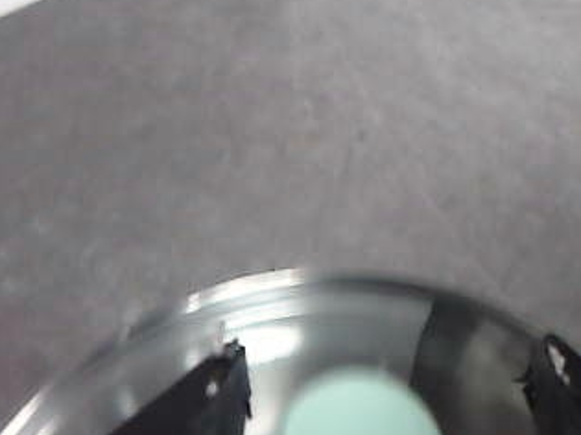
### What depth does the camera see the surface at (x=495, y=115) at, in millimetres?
546

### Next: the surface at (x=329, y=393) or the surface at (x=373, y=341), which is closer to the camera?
surface at (x=329, y=393)

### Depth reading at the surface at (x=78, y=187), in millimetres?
488

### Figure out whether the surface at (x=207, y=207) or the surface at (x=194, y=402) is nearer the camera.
surface at (x=194, y=402)

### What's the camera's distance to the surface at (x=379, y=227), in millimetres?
463

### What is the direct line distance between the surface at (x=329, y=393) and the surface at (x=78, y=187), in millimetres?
360

